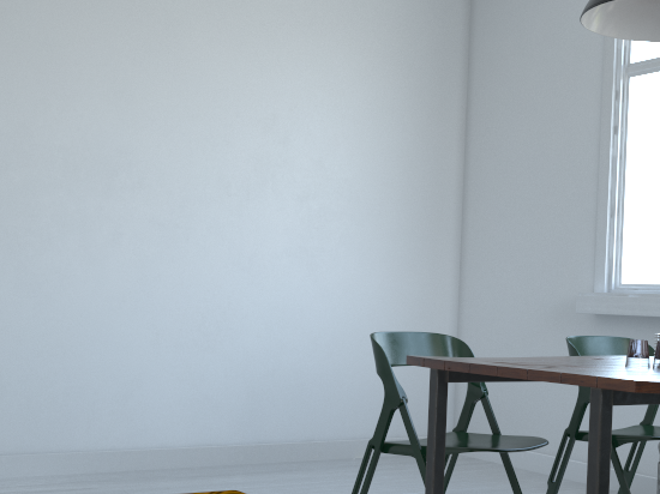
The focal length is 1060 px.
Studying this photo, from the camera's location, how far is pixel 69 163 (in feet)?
21.3

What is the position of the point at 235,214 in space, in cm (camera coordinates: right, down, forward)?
(-62, -21, 704)

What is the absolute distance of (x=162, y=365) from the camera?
6.75 m

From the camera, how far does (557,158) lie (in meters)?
7.14

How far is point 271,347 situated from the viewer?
23.5ft

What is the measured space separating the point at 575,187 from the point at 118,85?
9.80 feet

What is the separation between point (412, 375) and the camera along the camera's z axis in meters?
7.74

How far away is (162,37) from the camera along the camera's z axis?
6809 millimetres

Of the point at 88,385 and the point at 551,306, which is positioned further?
the point at 551,306

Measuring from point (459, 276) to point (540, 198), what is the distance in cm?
102

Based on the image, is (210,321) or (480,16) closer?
(210,321)

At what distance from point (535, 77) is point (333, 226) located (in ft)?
5.71

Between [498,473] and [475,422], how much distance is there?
0.74m

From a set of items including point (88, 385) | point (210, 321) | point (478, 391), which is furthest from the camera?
point (210, 321)

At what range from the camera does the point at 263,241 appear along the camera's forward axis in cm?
714

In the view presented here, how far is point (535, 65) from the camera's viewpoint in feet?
24.3

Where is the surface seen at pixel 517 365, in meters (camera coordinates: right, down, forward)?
(0.61, 0.39, 3.44)

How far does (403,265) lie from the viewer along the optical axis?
304 inches

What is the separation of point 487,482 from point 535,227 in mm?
1810

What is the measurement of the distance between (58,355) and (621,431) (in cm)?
337

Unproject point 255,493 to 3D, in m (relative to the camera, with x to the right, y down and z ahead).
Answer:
(-0.42, 1.39, 5.97)

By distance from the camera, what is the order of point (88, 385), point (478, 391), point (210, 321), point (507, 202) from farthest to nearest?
point (507, 202) → point (210, 321) → point (88, 385) → point (478, 391)

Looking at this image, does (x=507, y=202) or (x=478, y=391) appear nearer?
(x=478, y=391)
